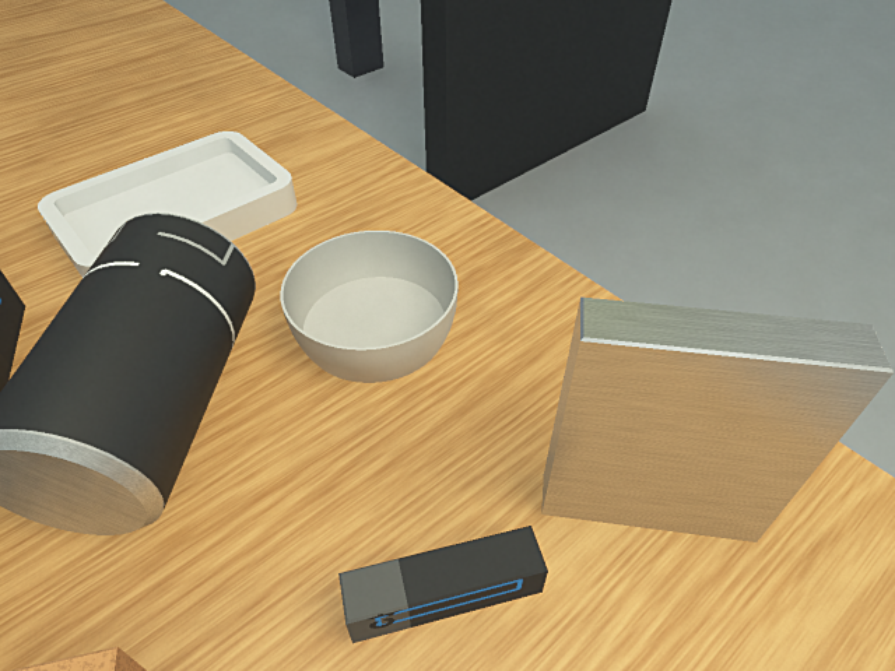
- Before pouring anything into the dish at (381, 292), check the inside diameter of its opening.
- 3.2 inches.
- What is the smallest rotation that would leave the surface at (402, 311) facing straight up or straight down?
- 0°.
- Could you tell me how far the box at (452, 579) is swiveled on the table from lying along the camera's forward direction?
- 76°.
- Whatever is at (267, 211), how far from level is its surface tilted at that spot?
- 90°.
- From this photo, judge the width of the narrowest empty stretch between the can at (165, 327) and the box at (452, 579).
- 2.7 inches.
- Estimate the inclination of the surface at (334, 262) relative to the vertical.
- 9°.
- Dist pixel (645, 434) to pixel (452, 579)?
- 3.1 inches.
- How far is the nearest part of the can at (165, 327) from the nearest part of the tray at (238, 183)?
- 1.1 inches.
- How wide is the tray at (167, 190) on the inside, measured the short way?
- 2.7 inches.
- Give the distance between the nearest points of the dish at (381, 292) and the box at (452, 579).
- 3.4 inches.
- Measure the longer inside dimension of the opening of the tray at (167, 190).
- 4.3 inches.
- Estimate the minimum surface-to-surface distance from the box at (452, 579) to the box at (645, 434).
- 0.6 inches.
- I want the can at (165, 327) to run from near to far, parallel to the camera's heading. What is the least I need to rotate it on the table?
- 5°.
